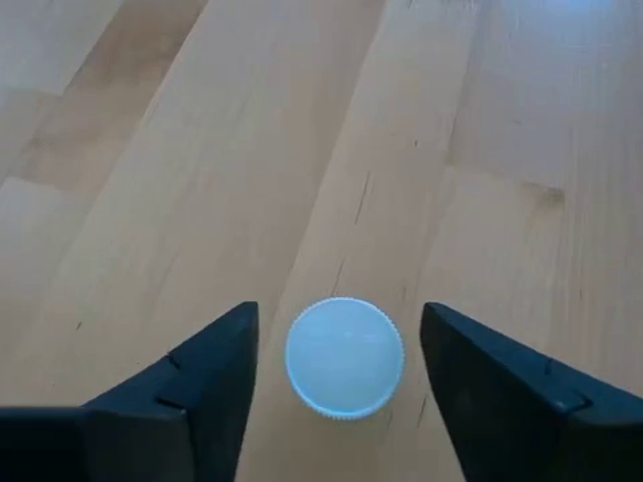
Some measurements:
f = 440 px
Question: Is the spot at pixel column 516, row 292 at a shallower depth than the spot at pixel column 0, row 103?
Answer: yep

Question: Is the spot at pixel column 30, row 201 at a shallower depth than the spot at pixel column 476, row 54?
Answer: yep

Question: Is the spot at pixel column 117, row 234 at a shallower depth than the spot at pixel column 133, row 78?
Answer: yep

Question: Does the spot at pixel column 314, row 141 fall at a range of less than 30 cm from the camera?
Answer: yep

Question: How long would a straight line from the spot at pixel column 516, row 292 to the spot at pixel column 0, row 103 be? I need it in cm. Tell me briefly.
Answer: About 25.4 cm apart.

